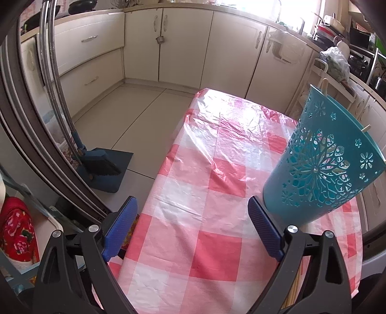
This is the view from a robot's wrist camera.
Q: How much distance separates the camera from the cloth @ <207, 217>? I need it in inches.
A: About 6.8 inches from the camera.
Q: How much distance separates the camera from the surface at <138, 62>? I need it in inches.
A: About 41.6 inches from the camera.
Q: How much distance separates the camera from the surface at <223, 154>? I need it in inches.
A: About 9.5 inches from the camera.
